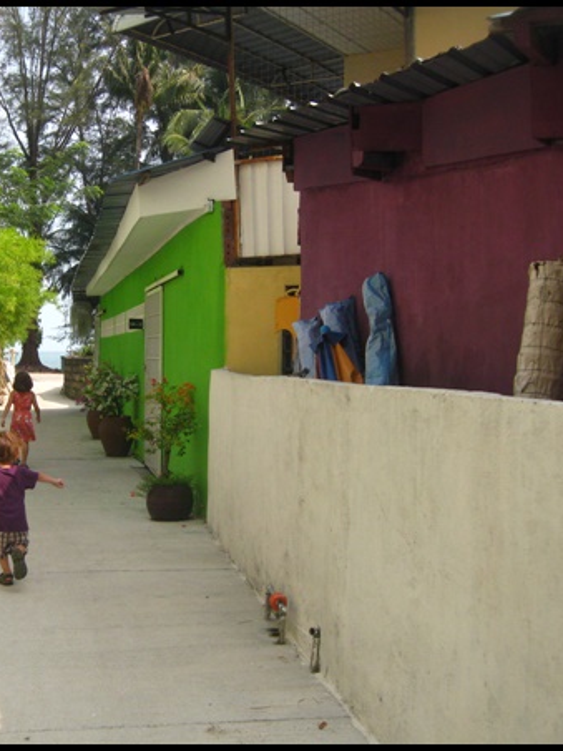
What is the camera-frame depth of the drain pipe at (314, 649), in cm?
552.0
